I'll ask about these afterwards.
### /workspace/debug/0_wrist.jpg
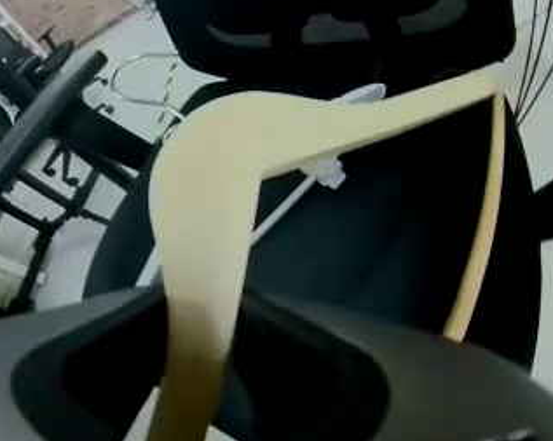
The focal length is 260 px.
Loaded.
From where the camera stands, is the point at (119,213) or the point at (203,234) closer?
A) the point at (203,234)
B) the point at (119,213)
A)
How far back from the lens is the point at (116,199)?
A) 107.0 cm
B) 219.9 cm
A)
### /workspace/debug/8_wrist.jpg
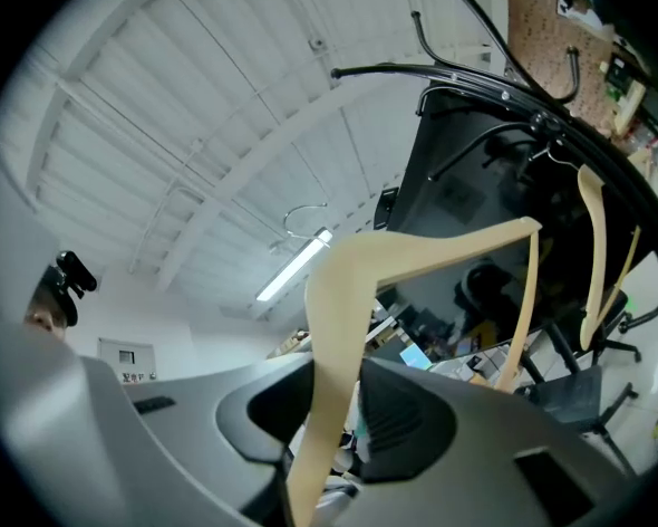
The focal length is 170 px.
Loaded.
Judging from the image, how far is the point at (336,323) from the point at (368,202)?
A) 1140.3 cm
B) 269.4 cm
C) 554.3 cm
B)
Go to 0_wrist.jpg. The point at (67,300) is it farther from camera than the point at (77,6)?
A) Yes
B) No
B)
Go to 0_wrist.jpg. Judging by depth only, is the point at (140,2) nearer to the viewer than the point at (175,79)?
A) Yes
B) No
B)
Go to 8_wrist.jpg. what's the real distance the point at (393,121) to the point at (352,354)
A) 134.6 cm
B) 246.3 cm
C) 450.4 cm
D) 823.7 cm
B)
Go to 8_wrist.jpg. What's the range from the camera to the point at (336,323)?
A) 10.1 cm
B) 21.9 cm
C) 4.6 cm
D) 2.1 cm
A)
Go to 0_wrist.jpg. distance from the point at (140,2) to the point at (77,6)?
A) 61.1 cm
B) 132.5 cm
B)
